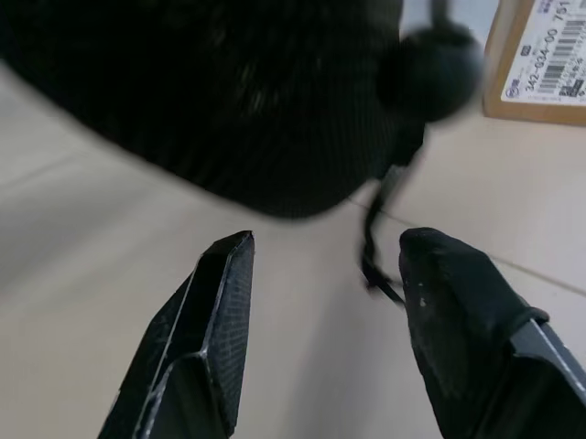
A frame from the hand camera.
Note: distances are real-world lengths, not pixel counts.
Work out how far the point at (481, 259) is from the point at (158, 334). -> Around 6.3 cm
Find the depth of the point at (427, 351). -> Around 7.5 cm
Where along the depth axis is the point at (519, 298), counting from the camera? -> Around 6.4 cm
How far off is the point at (427, 362) from whoever took this picture? -> Around 7.5 cm
Is it more than 3.1 cm from the camera to the point at (463, 259)? Answer yes or no. -> Yes
